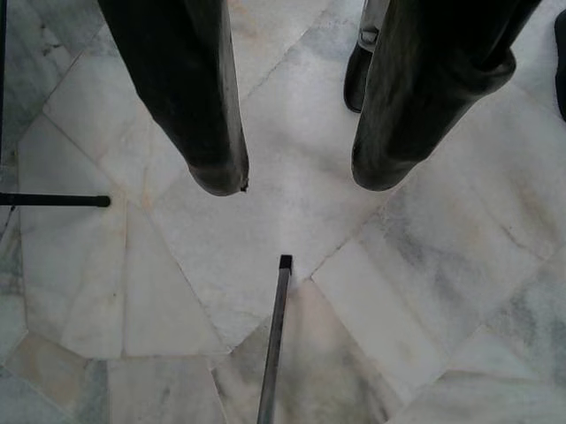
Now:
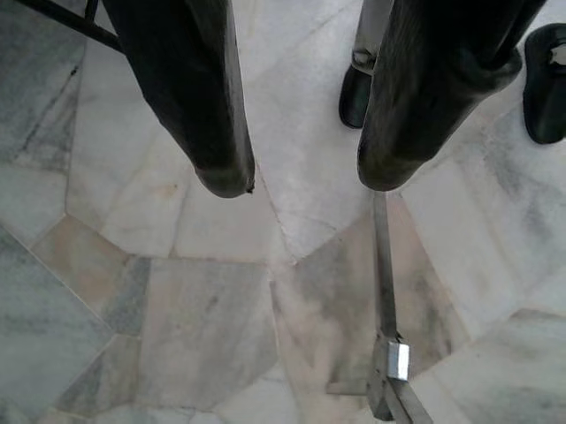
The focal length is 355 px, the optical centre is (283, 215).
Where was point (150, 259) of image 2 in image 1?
[106, 361]
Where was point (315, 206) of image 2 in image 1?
[238, 298]
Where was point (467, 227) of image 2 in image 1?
[381, 301]
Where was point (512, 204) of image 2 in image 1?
[420, 274]
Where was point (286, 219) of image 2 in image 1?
[214, 313]
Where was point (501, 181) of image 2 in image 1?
[406, 254]
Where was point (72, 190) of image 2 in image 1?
[30, 309]
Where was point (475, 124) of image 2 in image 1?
[371, 205]
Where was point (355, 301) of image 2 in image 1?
[290, 380]
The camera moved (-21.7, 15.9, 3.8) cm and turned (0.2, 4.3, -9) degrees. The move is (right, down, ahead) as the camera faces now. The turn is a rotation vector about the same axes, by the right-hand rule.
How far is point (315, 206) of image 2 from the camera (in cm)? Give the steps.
Match in image 1: (238, 298)
Lens distortion: small
Corrected for the turn = (238, 298) rotated by (-0.2, -4.3, 9) degrees = (198, 290)
Disparity in x = 198 - 315 = -117 px
Pixels from centre = 198 - 283 = -85 px
Depth = (focal length · move right - pixels from centre · move ahead) / disparity = (355 · (-21.7) - (-85) · 3.8) / (-117) = (-7703.5 - (-323)) / (-117) = -7380.5 / (-117) = 63.1 cm
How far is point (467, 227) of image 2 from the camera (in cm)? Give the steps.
Match in image 1: (381, 301)
Lens distortion: small
Corrected for the turn = (381, 301) rotated by (-0.2, -4.3, 9) degrees = (339, 313)
Disparity in x = 339 - 467 = -128 px
Pixels from centre = 339 - 283 = 56 px
Depth = (focal length · move right - pixels from centre · move ahead) / disparity = (355 · (-21.7) - 56 · 3.8) / (-128) = (-7703.5 - 212.8) / (-128) = -7916.3 / (-128) = 61.8 cm
